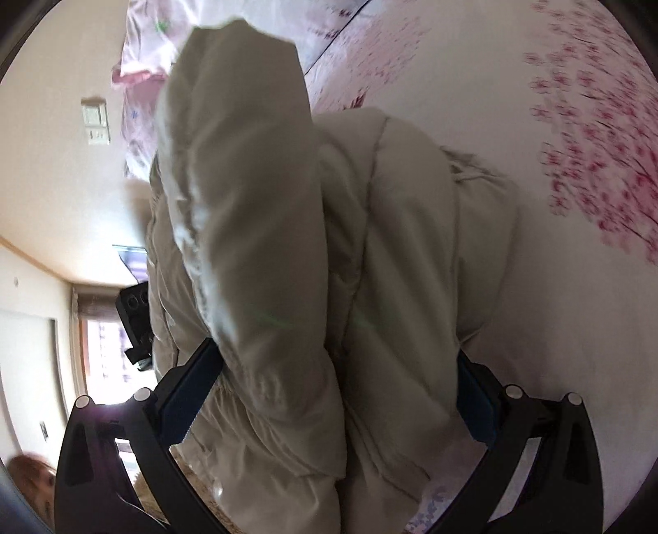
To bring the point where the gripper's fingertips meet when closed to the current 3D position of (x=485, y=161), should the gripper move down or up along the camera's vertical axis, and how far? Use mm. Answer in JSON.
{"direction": "up", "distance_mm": 89}

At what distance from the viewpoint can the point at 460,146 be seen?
0.11 metres

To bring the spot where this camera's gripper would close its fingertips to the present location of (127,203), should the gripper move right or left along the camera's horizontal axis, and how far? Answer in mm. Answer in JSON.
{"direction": "left", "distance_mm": 878}

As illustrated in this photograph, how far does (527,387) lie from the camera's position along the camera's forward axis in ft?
0.24

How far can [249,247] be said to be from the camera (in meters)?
0.07

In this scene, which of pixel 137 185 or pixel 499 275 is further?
pixel 137 185

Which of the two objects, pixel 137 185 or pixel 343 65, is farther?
pixel 137 185

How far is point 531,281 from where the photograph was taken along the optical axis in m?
0.08

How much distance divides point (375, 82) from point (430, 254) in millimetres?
185

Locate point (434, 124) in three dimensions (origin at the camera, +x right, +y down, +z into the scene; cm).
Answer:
(6.6, -8.8, 12.8)

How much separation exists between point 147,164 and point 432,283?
2.527 feet

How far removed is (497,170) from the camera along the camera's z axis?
9.4 cm

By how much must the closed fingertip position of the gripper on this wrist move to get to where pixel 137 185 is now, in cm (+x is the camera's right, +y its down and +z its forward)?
(-73.4, -35.7, 61.7)

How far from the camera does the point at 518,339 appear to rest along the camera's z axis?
0.272 ft

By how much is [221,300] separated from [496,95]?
0.16 meters

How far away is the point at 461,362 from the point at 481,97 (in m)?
0.14

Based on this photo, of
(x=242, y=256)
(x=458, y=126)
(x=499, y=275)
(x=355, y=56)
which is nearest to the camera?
(x=242, y=256)

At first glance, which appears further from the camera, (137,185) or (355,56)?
(137,185)

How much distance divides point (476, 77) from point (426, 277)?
12.9 cm

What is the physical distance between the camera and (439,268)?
8.2 centimetres

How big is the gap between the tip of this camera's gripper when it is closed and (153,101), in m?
0.61

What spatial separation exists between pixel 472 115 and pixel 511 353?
0.12 m

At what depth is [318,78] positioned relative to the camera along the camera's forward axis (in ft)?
0.90

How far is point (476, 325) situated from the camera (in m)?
0.10

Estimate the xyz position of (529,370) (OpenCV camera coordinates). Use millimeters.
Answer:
(86, 44, 76)

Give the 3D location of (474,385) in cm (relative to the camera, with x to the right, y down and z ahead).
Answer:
(5.1, 4.1, 7.1)

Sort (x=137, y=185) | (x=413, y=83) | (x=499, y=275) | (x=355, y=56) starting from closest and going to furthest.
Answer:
(x=499, y=275), (x=413, y=83), (x=355, y=56), (x=137, y=185)
